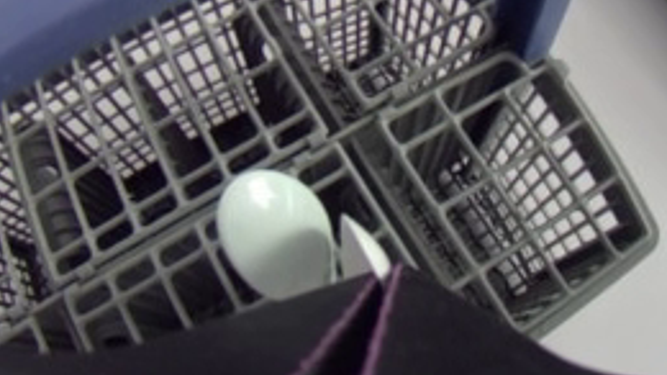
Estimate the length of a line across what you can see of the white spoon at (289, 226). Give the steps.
Physical size: about 2.2 cm
Opposite edges: (229, 257), (325, 209)
Size in pixels = sqrt((325 - 229)^2 + (257 - 209)^2) = 107 px
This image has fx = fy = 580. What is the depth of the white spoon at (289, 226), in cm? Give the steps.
Distance from the camera = focal length * physical size / size in pixels = 580 * 2.2 / 107 = 11.9 cm
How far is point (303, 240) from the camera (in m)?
0.11
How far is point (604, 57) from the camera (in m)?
0.32
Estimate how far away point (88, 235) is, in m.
0.14
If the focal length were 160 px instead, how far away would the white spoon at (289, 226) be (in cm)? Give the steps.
Distance from the camera = focal length * physical size / size in pixels = 160 * 2.2 / 107 = 3.3 cm
